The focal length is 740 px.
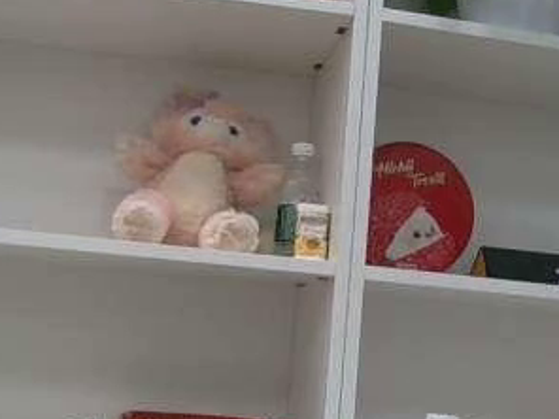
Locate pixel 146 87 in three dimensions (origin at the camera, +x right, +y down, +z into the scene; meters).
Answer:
(-0.212, -0.192, 1.181)

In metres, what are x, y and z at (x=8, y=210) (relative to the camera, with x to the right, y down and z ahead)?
(-0.414, 0.001, 1.112)

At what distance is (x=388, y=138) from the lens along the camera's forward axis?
1242mm

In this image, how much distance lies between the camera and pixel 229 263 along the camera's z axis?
36.18 inches

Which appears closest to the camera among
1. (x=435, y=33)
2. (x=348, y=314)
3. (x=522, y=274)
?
(x=348, y=314)

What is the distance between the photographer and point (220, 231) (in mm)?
951

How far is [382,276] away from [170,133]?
1.236 ft

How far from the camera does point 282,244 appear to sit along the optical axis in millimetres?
1050

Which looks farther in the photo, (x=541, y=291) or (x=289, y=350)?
(x=289, y=350)

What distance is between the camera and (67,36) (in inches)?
44.27

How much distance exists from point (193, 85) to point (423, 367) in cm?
58.4

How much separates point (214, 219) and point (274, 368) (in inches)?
12.23

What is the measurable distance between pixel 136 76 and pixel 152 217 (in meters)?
0.34

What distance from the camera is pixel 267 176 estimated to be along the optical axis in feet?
3.49

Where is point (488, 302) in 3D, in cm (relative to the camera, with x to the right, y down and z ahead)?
(32.0, 14.5, 115.2)

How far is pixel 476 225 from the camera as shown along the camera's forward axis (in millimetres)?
1250

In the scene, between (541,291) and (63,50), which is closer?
(541,291)

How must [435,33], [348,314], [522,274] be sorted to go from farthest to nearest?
[522,274], [435,33], [348,314]

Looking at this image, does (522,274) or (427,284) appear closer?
(427,284)

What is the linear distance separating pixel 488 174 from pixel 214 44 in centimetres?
50.4

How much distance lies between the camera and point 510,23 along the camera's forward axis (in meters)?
1.08

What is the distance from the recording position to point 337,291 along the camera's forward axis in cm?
94.2

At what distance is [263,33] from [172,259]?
366 millimetres
